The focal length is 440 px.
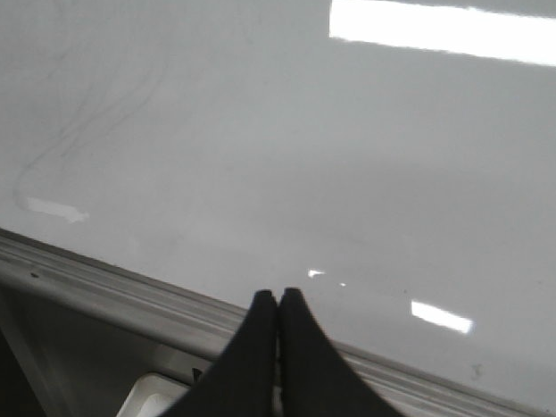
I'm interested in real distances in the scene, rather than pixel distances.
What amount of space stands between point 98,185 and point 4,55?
78 millimetres

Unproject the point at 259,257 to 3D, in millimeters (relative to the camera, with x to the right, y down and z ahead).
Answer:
(-7, 18, 164)

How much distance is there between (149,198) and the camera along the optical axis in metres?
0.176

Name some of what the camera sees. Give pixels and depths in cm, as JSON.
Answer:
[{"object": "faint grey curved trace", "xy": [80, 120], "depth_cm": 18.6}]

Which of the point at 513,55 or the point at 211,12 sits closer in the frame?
the point at 513,55

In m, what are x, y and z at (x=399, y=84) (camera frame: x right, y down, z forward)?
(0.045, -0.046, 0.160)

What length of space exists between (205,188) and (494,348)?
116mm

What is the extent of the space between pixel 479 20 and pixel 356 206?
80 mm

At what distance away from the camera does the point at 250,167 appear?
16.9cm

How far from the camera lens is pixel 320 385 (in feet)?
0.236

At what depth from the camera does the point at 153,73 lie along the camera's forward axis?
0.181 meters

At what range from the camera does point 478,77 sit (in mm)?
155

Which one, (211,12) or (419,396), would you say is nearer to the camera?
(419,396)

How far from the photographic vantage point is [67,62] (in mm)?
190

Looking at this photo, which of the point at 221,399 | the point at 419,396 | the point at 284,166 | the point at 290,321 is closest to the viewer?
the point at 221,399

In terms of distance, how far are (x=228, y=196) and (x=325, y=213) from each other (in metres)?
0.038

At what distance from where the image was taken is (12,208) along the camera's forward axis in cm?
18.7

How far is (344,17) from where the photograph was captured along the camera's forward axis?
0.544ft
